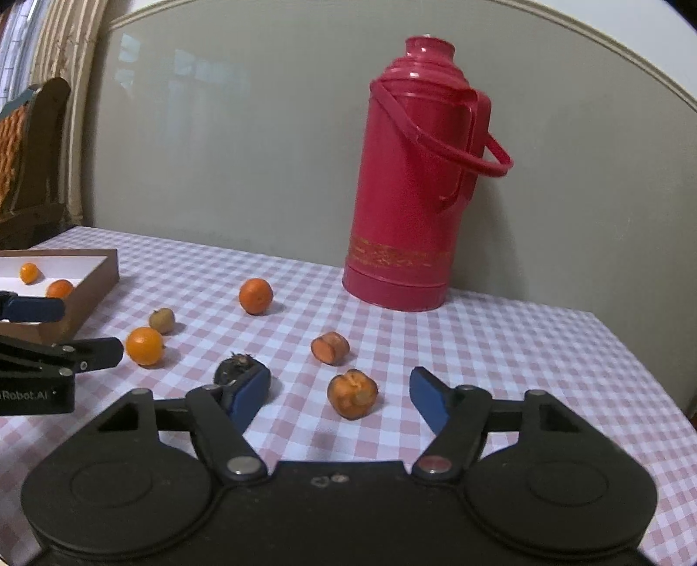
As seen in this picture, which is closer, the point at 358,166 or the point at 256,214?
the point at 358,166

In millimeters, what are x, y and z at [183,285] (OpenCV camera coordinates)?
(-210, -13, 391)

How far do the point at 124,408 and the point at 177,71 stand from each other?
682 mm

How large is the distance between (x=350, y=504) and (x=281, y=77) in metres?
0.59

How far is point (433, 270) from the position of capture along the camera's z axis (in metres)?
0.40

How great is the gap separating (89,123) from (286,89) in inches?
21.65

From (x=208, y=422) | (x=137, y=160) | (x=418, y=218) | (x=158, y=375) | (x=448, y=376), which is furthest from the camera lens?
(x=137, y=160)

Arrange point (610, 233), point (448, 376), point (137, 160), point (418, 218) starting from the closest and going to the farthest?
1. point (448, 376)
2. point (418, 218)
3. point (610, 233)
4. point (137, 160)

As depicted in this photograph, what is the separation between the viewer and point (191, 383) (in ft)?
0.76

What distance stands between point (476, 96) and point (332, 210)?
30.7 centimetres

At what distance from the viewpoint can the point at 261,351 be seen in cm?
28.9

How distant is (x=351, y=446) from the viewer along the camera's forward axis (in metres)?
0.20

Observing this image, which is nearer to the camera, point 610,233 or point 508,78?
point 508,78

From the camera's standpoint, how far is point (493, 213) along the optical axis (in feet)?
1.57

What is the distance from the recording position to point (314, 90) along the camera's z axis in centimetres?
45.7

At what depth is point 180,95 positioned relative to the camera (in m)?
0.49

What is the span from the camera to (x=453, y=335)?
0.36 m

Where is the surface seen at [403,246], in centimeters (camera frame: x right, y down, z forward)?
(7.2, -5.9, 38.0)

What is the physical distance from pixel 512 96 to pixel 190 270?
0.57 m

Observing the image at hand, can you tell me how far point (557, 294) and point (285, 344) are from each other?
0.49 m

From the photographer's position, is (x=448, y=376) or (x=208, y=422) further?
(x=448, y=376)

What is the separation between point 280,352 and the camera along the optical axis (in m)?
0.29

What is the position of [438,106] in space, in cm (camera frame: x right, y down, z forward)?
(10.8, -21.4, 31.0)
